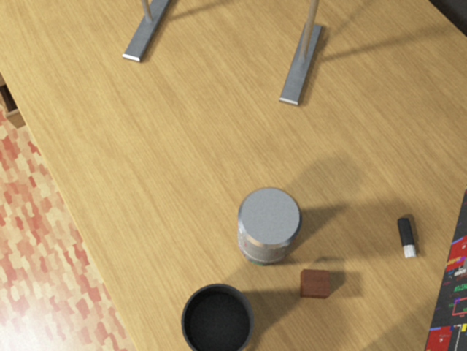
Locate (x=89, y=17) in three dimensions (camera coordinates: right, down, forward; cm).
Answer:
(-25.0, -27.3, 73.9)

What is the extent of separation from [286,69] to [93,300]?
2.929 ft

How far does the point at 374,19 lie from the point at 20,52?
1.977ft

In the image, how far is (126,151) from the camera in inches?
25.17

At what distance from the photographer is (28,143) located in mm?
1416

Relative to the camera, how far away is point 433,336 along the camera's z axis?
520 mm

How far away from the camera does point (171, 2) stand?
74.8cm

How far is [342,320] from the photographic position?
0.544 m

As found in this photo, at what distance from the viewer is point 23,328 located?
1192 mm

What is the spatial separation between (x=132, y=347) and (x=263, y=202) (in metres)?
0.870

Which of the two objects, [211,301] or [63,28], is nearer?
[211,301]

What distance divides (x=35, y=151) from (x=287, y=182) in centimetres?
107.8

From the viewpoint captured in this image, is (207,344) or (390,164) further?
(390,164)

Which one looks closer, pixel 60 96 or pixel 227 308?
pixel 227 308

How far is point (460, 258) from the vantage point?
53.4 cm

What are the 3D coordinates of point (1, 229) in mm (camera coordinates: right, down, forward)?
(-711, 166, 1303)

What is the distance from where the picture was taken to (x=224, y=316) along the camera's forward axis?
543mm
